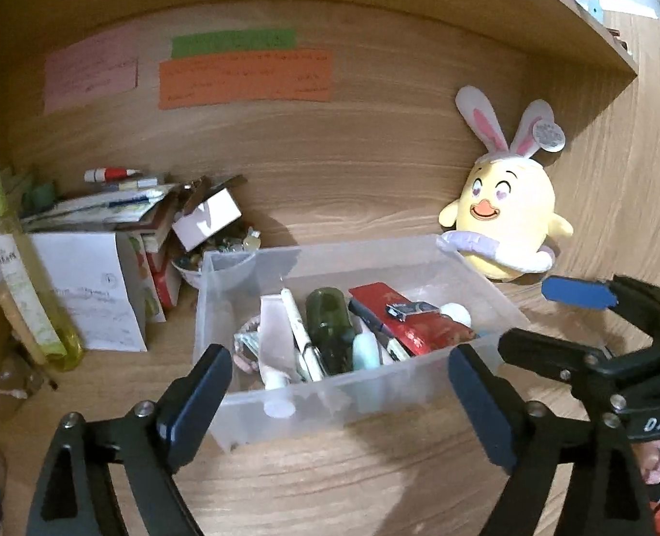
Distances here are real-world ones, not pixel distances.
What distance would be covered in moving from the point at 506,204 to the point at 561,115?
18.6 centimetres

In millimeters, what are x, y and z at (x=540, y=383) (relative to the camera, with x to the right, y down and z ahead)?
(217, 121, 234)

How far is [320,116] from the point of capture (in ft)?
1.087

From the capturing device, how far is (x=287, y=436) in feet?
0.659

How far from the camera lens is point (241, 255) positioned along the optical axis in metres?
0.276

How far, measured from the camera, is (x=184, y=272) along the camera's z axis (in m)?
0.288

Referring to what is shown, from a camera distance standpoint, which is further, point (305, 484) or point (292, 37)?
point (292, 37)

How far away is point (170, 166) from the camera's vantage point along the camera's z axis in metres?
0.310

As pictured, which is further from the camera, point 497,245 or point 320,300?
point 497,245

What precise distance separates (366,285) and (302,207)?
0.145 m

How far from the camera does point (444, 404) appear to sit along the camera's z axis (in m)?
0.227

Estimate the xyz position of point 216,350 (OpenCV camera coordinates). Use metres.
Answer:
(-0.043, 0.031, 0.104)

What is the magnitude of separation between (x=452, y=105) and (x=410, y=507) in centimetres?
46.6

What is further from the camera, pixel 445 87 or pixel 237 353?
pixel 445 87

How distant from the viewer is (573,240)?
0.320 m

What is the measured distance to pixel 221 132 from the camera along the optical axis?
0.310 metres

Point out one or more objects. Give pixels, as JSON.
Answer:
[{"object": "wooden shelf", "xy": [557, 18]}]

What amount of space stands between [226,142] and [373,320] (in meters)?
0.263
